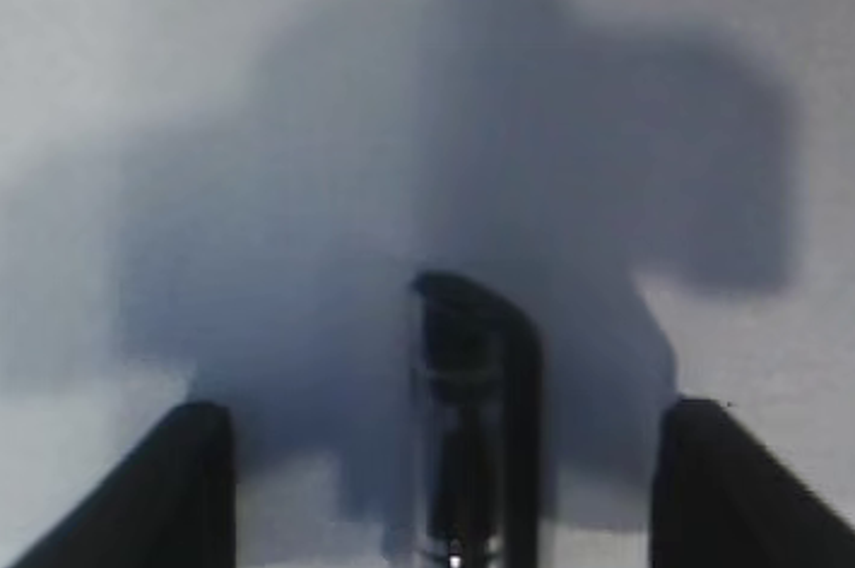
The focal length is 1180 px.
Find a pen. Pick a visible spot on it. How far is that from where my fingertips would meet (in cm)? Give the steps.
Where the fingertips would meet: pixel (442, 487), depth ≈ 12.0 cm
Pen: pixel (475, 352), depth ≈ 11.3 cm
Ahead = object depth − fingertip depth = 11.3 − 12.0 = -0.7 cm
Right of the fingertips ≈ 0.3 cm
Down from the fingertips ≈ -1.5 cm
Distance = √(ahead² + right² + down²) = √((-0.7)² + 0.3² + (-1.5)²) = 1.7 cm
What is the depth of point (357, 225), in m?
0.116
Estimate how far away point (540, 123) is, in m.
0.115
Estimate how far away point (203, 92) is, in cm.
11.2
